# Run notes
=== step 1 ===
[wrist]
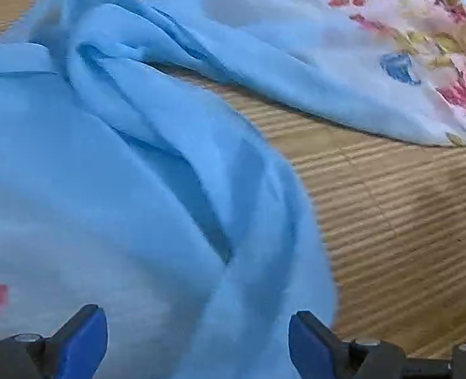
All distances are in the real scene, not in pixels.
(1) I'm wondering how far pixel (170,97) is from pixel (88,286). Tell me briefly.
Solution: About 13.0 cm, straight-line.
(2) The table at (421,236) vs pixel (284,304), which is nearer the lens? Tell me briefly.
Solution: Closer: pixel (284,304)
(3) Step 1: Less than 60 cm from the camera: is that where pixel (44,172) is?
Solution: Yes
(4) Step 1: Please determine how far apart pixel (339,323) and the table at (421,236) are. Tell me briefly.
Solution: Close to 8.1 cm.
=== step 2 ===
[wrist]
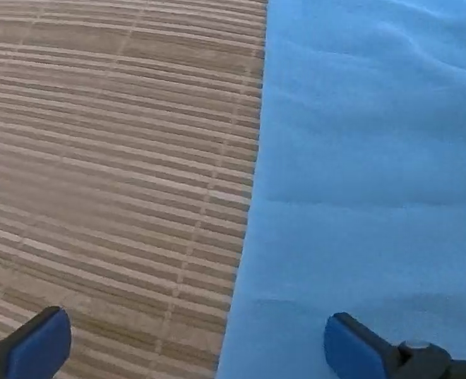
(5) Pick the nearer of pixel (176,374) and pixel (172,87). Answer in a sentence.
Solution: Pixel (176,374) sits closer.
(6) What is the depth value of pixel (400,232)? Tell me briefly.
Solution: 17.8 cm, roughly.
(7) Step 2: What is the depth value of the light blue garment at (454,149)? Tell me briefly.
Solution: Somewhere near 19.7 cm.
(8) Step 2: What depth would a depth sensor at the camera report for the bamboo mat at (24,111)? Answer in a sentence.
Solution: The camera is 21.3 cm from the bamboo mat at (24,111).
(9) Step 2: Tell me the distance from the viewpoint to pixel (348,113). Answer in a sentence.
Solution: It's 20.7 cm away.
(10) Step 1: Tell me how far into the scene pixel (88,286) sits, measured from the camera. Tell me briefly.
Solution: Looks like 21.3 cm.
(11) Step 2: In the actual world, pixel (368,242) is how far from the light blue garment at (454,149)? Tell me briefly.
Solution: Looks like 6.5 cm.
